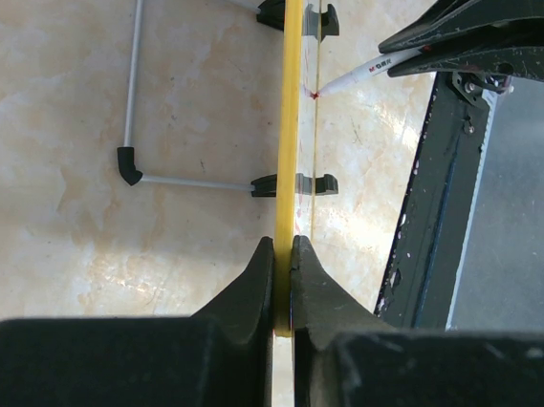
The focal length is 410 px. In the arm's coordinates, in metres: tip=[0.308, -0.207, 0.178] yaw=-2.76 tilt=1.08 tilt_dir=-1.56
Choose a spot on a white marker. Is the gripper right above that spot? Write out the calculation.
White marker: at (389, 59)
Where the gripper would land: (150, 239)
Gap right in the image ≈ 0.117 m
Gap up in the image ≈ 0.116 m
Image right, in the arm's axes = (cos(yaw), sin(yaw)) = (cos(-2.76), sin(-2.76)) = (-0.928, -0.372)
Image up, in the arm's axes = (-sin(yaw), cos(yaw)) = (0.372, -0.928)
Move = gap right × image right + gap up × image up = 0.117 × (-0.928, -0.372) + 0.116 × (0.372, -0.928) = (-0.065, -0.151) m
Target = tip + move = (0.308, -0.207) + (-0.065, -0.151) = (0.243, -0.358) m
Distance to move = √((-0.065)² + (-0.151)²) = 0.164 m
Lined up (within 0.02 m)? 0.164 ≥ 0.02, so no
